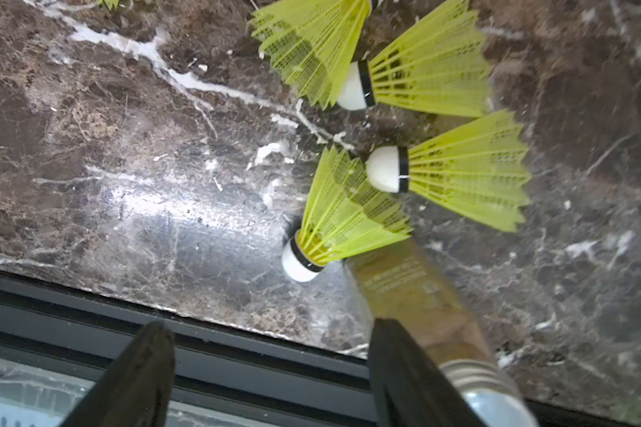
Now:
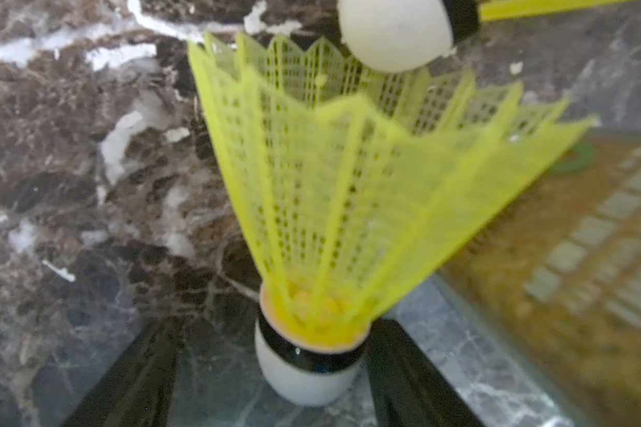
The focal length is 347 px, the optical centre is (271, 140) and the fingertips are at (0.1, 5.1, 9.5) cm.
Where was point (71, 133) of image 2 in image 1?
[250, 138]
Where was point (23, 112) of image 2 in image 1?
[237, 120]
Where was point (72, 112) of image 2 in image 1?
[255, 130]
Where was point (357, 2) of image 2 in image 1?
[376, 161]
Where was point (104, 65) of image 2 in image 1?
[276, 121]
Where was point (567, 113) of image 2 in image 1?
[411, 231]
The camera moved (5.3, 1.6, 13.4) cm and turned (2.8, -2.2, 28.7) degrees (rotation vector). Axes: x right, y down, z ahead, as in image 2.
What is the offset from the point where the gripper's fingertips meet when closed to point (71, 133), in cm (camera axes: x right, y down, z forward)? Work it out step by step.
Same point in image 1: (250, 138)
Lens distortion: small
Corrected for the turn = (250, 138) rotated by (-2.8, 2.2, -28.7) degrees = (269, 161)
Parallax in x = 269 - 71 = 198 px
Pixels from centre = 269 - 271 = -2 px
Depth = (focal length * move right - pixels from centre * move ahead) / parallax = (347 * 5.3 - (-2) * 13.4) / 198 = (1839.1 - (-26.8)) / 198 = 1865.9 / 198 = 9.4 cm
Right of the camera = (x - centre x) * depth / focal length = (71 - 271) * 9.4 / 347 = -5.4 cm
Down from the camera = (y - centre y) * depth / focal length = (133 - 140) * 9.4 / 347 = -0.2 cm
From the fingertips = (right, down, depth) - fingertips = (-5.4, -0.2, 9.4) - (0.1, 5.1, 9.5) = (-5.5, -5.3, -0.1) cm
Between the fingers? no
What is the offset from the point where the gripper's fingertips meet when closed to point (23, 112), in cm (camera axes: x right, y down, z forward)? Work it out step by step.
Same point in image 1: (237, 120)
Lens distortion: small
Corrected for the turn = (237, 120) rotated by (-2.8, 2.2, -28.7) degrees = (249, 152)
Parallax in x = 249 - 23 = 226 px
Pixels from centre = 249 - 271 = -22 px
Depth = (focal length * move right - pixels from centre * move ahead) / parallax = (347 * 5.3 - (-22) * 13.4) / 226 = (1839.1 - (-294.8)) / 226 = 2133.9 / 226 = 9.4 cm
Right of the camera = (x - centre x) * depth / focal length = (23 - 271) * 9.4 / 347 = -6.7 cm
Down from the camera = (y - centre y) * depth / focal length = (112 - 140) * 9.4 / 347 = -0.8 cm
From the fingertips = (right, down, depth) - fingertips = (-6.7, -0.8, 9.4) - (0.1, 5.1, 9.5) = (-6.8, -5.9, -0.1) cm
Between the fingers? no
